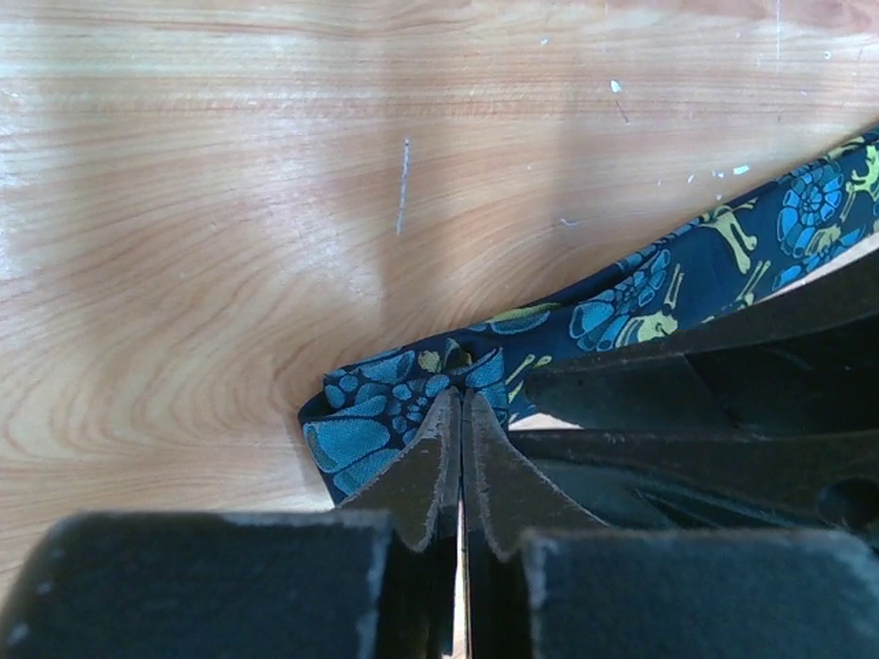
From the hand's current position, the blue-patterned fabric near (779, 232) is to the right.
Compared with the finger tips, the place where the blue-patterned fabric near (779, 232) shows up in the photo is higher.
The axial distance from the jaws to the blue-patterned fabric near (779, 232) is 8 cm.
